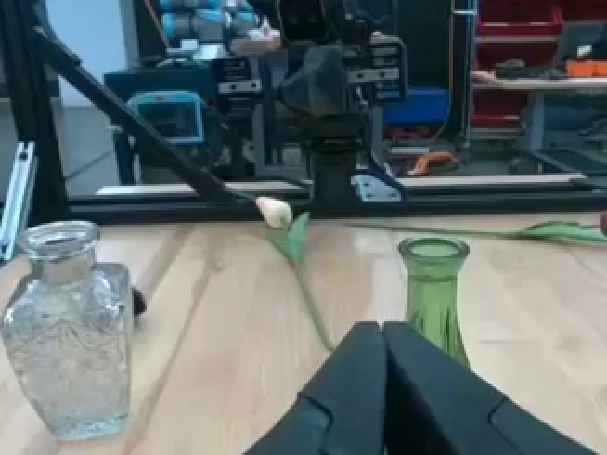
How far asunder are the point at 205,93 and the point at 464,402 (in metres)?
2.747

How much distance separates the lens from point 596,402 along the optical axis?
1.249 feet

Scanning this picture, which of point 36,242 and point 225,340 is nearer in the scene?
point 36,242

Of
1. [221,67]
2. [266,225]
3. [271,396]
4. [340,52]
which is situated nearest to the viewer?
[271,396]

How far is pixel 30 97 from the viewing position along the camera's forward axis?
71.7 cm

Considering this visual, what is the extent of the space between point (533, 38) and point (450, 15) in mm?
597

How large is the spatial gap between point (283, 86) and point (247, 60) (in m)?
0.097

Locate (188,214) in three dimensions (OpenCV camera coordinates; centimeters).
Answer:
(-14.5, -1.6, 76.6)

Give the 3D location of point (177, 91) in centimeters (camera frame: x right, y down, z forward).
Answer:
(-56.1, -60.5, 270.9)

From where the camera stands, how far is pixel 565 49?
3.427 metres

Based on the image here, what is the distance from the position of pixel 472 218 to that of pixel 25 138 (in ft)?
1.817

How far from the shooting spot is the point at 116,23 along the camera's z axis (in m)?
4.598

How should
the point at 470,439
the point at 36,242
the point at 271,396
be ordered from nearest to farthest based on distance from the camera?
the point at 470,439 < the point at 36,242 < the point at 271,396

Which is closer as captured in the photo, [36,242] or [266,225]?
[36,242]

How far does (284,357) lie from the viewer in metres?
0.454

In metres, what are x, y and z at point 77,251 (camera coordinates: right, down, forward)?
(-0.127, 0.014, 0.340)

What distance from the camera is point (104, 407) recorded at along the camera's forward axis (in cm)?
36.3

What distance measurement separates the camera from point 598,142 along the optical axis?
3455mm

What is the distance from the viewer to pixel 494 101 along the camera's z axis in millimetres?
4180

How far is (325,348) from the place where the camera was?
18.22 inches

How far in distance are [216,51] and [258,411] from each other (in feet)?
8.273

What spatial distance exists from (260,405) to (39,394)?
13.5 centimetres
